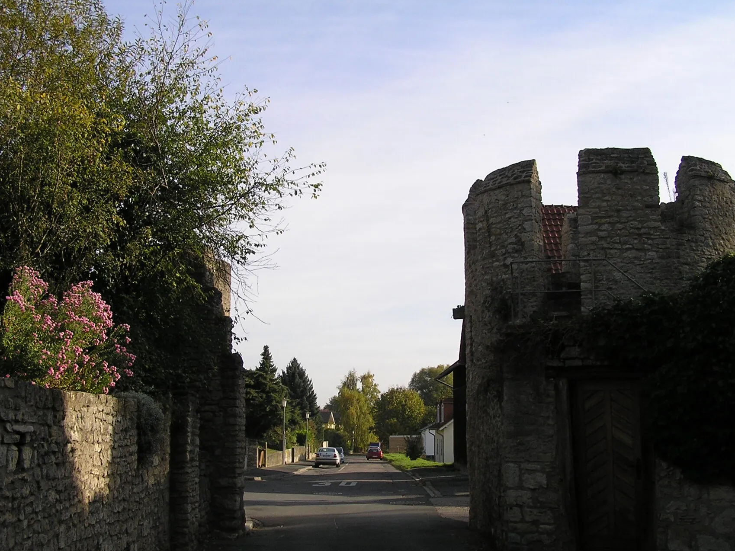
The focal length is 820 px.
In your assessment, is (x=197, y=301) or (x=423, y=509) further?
(x=423, y=509)

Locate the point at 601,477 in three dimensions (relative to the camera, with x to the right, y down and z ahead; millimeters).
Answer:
(3402, 2940, 11962)

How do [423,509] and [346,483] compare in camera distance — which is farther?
[346,483]

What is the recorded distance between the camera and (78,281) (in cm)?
1240

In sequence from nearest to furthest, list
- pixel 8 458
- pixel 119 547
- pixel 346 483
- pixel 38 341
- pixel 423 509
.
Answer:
pixel 8 458, pixel 38 341, pixel 119 547, pixel 423 509, pixel 346 483

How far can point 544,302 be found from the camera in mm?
13237

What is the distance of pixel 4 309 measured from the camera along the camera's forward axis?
8200 millimetres

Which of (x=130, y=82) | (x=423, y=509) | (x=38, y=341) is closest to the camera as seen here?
(x=38, y=341)

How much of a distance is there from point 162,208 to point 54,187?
2499mm

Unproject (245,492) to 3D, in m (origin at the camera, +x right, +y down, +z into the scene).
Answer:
(-4.21, 7.50, 28.18)

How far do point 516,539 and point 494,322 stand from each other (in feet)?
11.7

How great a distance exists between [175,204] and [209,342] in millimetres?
2535

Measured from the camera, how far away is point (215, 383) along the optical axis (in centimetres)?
1594

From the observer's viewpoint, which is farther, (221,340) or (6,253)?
(221,340)

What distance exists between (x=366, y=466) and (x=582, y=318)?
151 ft

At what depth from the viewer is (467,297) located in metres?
16.2

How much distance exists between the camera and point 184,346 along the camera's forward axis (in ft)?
45.9

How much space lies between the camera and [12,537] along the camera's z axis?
20.5 ft

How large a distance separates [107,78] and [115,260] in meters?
3.38

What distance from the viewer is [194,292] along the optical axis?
14.3 metres

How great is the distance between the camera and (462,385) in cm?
3603

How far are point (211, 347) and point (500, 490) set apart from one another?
5594 millimetres

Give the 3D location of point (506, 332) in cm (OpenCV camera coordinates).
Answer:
(212, 88, 1257)
